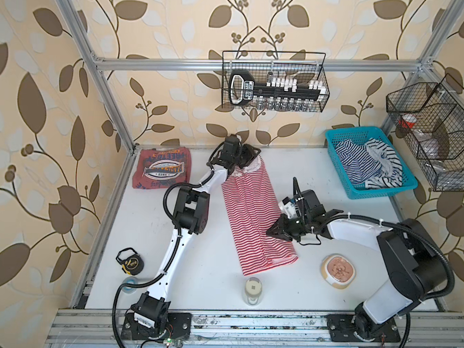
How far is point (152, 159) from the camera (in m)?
1.16
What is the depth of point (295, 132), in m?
1.21
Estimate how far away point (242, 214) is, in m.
0.99
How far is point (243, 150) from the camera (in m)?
1.05
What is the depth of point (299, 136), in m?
1.22
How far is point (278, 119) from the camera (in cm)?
114.1
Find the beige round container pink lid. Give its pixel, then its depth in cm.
(338, 271), 83.5 cm
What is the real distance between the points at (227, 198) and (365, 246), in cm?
57.3
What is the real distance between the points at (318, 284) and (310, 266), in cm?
5.9
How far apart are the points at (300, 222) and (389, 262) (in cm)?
32.1
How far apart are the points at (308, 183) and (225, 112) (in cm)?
47.2
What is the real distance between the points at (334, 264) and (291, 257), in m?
0.14
